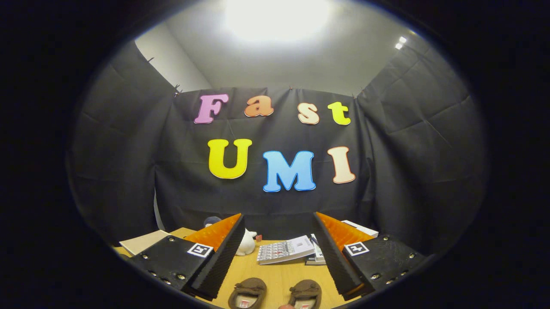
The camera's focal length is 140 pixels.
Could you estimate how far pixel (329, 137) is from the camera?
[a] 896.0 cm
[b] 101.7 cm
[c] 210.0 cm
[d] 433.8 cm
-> b
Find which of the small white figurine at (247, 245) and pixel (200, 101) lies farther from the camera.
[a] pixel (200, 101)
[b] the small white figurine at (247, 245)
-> a
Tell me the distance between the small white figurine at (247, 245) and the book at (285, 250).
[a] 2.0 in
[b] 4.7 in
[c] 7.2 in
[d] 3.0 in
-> c
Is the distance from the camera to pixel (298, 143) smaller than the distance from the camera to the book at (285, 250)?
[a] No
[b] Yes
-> a
